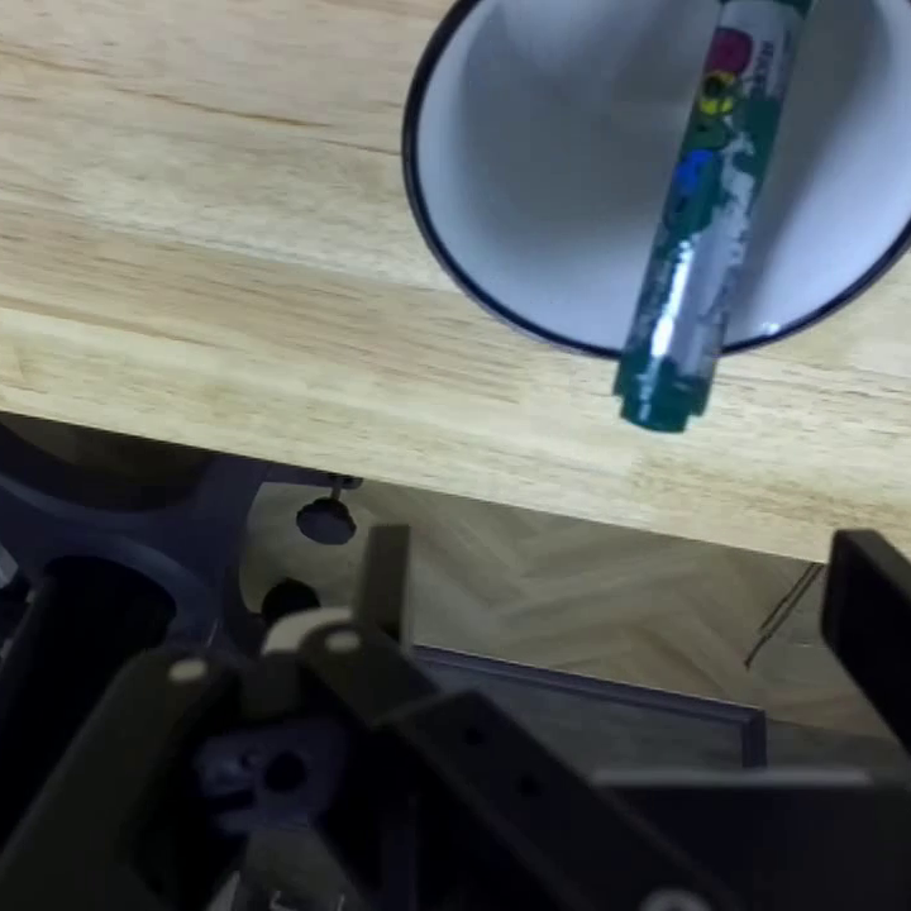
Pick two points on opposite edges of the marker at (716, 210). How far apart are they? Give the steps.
Real size ~ 1.7 cm
Edges: (667, 197), (751, 220)
Size in the image = sqrt((751 - 667)**2 + (220 - 197)**2) = 87 px
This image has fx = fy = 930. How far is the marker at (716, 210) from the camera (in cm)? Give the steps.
Depth = focal length * real size / size in the image = 930 * 1.7 / 87 = 18.2 cm
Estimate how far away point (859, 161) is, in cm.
17.3
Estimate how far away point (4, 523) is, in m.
1.427
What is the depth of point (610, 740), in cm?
210.7
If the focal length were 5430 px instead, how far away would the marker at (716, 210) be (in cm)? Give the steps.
Depth = focal length * real size / size in the image = 5430 * 1.7 / 87 = 106.1 cm
